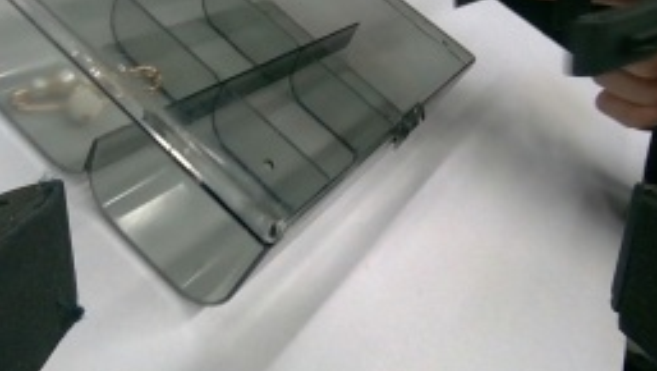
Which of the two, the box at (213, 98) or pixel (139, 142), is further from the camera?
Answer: the box at (213, 98)
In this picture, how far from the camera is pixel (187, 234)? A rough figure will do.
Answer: 6in
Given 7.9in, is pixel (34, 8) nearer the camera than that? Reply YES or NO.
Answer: YES
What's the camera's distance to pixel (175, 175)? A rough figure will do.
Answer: 6in
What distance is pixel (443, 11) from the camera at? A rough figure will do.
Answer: 18in
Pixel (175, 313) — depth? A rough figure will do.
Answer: 7in
